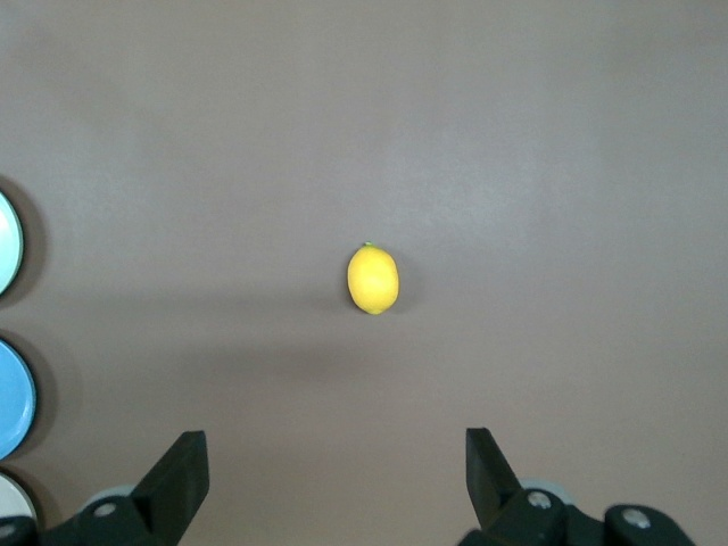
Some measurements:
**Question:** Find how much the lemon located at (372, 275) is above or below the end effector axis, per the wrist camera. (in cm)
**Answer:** 1.4 cm up

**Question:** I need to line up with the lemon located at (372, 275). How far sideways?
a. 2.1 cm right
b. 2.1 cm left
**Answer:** a

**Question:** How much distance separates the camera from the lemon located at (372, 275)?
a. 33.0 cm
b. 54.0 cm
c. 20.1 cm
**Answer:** b

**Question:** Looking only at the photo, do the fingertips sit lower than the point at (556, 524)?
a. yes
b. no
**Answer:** b

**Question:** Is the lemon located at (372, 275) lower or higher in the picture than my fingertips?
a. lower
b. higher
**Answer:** b

